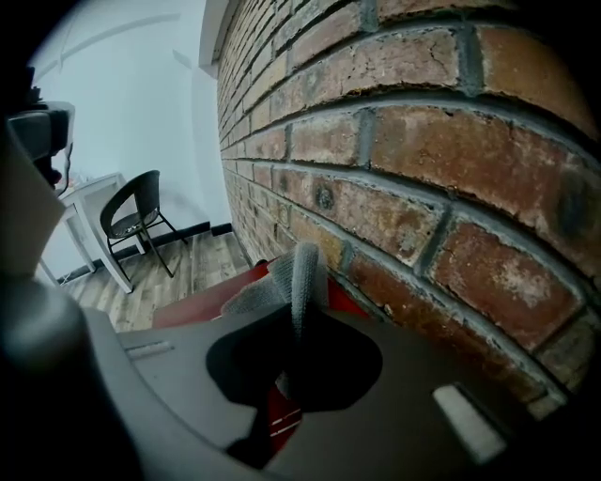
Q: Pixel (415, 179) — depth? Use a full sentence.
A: The camera sees pixel (415, 179) at a depth of 0.072 m.
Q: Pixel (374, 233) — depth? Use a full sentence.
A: The camera sees pixel (374, 233) at a depth of 0.111 m.
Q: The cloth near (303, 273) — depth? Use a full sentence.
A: The camera sees the cloth near (303, 273) at a depth of 0.102 m.
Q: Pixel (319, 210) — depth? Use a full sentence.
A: The camera sees pixel (319, 210) at a depth of 0.163 m.
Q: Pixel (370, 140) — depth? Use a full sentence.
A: The camera sees pixel (370, 140) at a depth of 0.088 m.
